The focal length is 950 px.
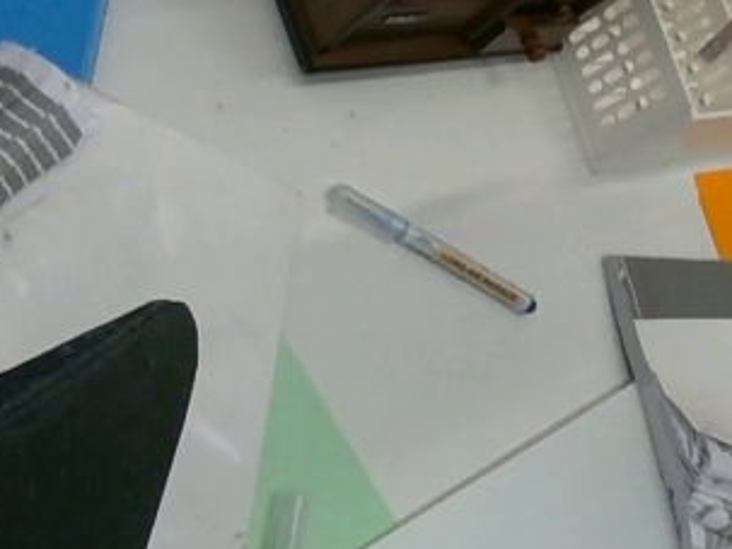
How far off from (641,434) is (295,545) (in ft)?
0.76

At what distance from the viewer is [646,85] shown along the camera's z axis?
55.2 centimetres

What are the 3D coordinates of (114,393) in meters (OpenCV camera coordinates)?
(-0.032, 0.015, 0.129)

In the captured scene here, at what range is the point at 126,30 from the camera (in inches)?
17.75

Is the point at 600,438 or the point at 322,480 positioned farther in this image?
the point at 600,438

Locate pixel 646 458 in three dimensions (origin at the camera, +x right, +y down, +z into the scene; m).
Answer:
(0.163, 0.107, 0.540)

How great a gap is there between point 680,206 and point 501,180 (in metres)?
0.16

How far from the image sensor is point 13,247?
36.9cm

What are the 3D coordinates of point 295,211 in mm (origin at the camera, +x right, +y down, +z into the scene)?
(-32, -30, 462)

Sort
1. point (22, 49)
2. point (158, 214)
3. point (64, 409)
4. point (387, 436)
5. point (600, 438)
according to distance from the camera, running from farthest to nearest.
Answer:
1. point (600, 438)
2. point (387, 436)
3. point (158, 214)
4. point (22, 49)
5. point (64, 409)

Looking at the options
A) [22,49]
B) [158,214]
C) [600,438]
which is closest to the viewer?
[22,49]

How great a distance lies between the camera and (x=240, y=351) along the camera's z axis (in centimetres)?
42.3

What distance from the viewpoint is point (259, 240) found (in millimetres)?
443

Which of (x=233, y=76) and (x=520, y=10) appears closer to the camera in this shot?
(x=233, y=76)

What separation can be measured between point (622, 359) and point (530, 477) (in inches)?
4.30

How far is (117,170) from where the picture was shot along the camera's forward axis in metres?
0.40

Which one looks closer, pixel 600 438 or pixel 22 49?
pixel 22 49

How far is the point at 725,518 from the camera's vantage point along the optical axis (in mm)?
525

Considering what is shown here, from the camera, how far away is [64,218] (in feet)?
1.26

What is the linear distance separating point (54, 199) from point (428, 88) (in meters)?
0.24

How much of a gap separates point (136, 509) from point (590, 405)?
43.4cm

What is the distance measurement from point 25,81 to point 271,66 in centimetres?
15.1

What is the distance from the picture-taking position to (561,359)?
1.751ft
